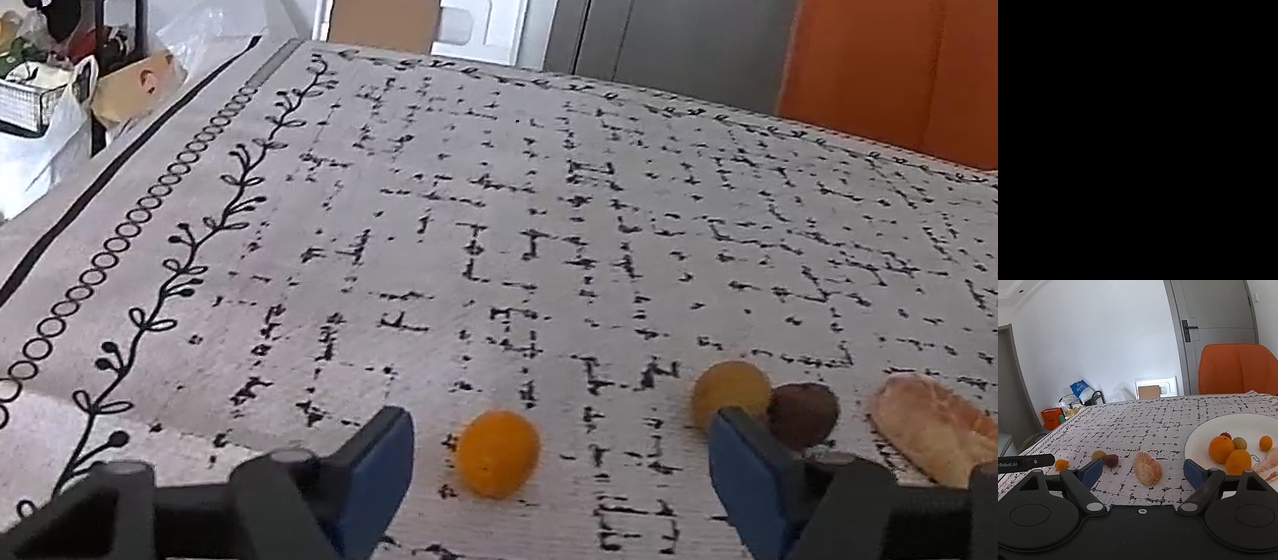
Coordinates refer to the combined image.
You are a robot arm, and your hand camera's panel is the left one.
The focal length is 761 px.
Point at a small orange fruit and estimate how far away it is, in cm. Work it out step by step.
Location: (498, 454)
Edges: (496, 409), (496, 500)
Span in pixels = 500 - 409 = 91 px
Real span ≈ 2.6 cm
Depth = focal length · real span / span in pixels = 761 · 2.6 / 91 = 21.7 cm
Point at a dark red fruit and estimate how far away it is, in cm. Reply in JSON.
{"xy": [805, 413], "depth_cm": 24.1}
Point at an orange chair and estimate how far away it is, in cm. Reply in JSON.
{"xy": [941, 55], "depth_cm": 79.8}
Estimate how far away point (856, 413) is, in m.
0.271
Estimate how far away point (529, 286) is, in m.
0.289
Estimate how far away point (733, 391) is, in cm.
23.9
